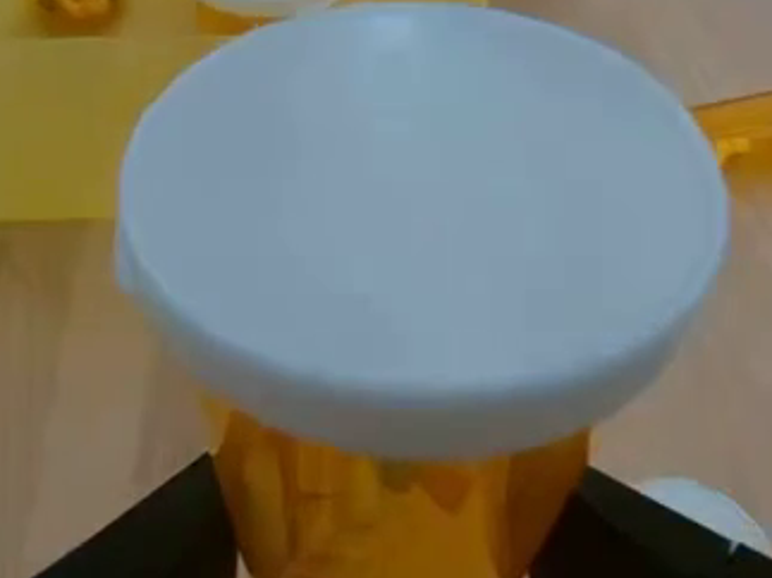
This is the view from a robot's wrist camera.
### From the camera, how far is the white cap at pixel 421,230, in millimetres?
55 mm

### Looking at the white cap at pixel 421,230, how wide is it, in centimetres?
4.3 cm

